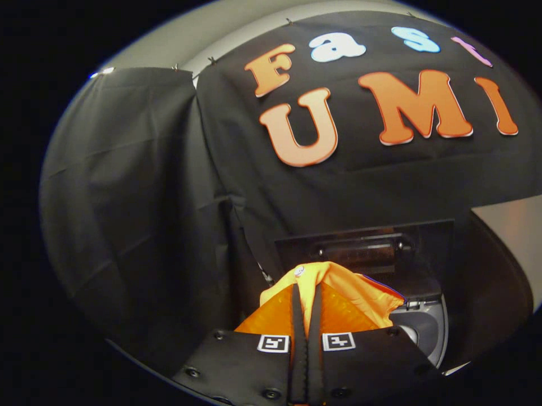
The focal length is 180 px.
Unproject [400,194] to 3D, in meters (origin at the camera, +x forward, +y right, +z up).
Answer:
(0.537, 0.449, 0.041)

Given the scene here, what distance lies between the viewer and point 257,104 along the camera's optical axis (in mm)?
757

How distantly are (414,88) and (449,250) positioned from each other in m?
0.616

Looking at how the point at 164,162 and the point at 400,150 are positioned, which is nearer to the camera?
the point at 400,150

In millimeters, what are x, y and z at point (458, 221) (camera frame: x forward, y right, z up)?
(416, 686, -71)

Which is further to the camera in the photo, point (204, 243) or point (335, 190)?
point (204, 243)

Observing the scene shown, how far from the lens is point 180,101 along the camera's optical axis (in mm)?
797

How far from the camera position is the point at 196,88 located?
91.4cm

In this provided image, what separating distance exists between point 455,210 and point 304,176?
0.631 metres

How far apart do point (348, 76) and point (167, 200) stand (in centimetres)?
90.3

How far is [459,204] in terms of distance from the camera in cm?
40.4

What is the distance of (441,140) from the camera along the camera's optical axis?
0.385 metres

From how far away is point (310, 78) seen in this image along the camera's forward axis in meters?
0.582

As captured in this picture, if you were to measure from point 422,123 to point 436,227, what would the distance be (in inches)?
17.71

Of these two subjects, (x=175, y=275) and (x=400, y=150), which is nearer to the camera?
(x=400, y=150)

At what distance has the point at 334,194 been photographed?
687mm

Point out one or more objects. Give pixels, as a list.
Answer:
- washing machine (426,332)

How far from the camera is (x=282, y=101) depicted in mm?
681
